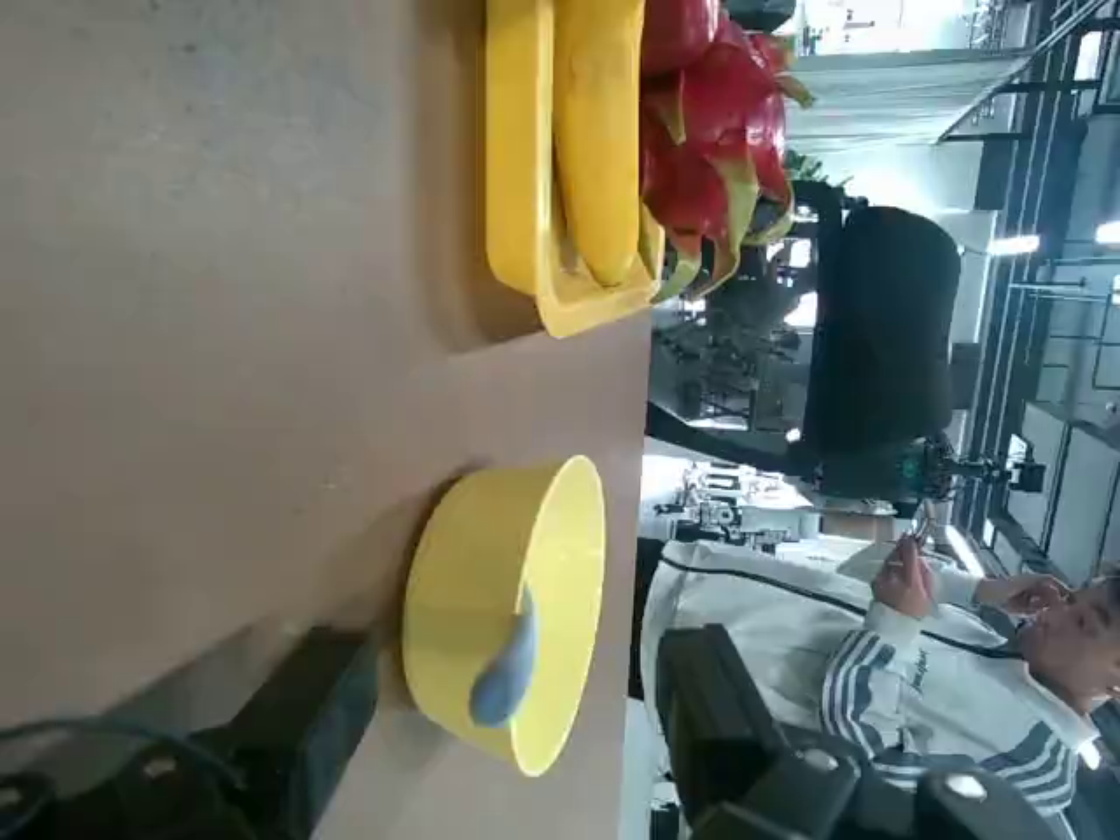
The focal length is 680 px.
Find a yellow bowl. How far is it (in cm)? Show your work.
Position in the image: (511, 532)
Opposite edges: (484, 749), (519, 469)
Size in pixels = √((519 - 484)² + (749 - 469)²) = 282 px
Actual size ≈ 9.5 cm
Distance from the camera = focal length × actual size / size in pixels = 680 × 9.5 / 282 = 22.9 cm
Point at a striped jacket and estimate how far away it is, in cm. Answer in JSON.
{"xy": [928, 695], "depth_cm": 110.0}
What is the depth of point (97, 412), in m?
0.121
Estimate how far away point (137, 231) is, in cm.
12.6
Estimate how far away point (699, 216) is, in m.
0.358
